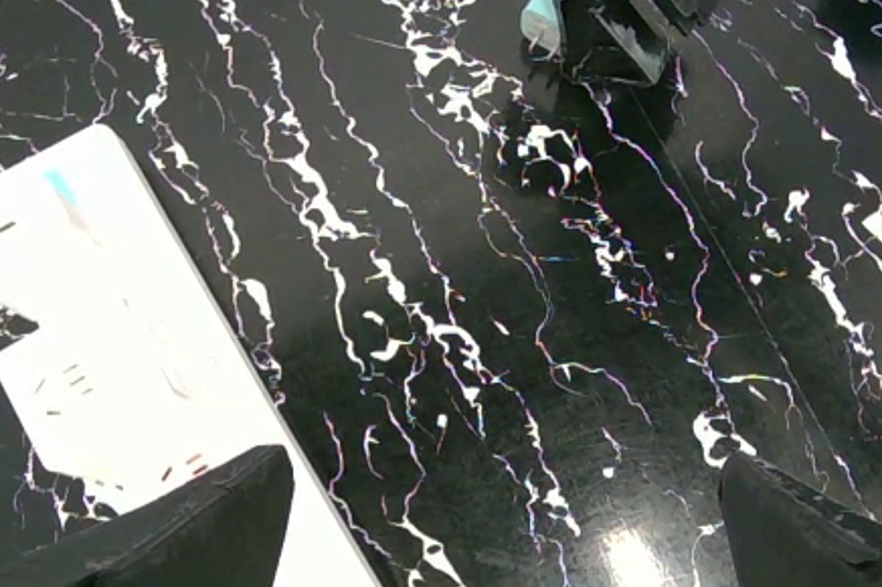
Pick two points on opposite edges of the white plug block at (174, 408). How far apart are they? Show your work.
Physical size ≈ 10.0 cm
Opposite edges: (63, 473), (251, 364)
Size in pixels = √((251 - 63)² + (473 - 364)²) = 217 px
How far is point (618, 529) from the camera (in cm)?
40.1
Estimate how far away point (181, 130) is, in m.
0.45
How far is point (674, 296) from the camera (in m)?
0.43
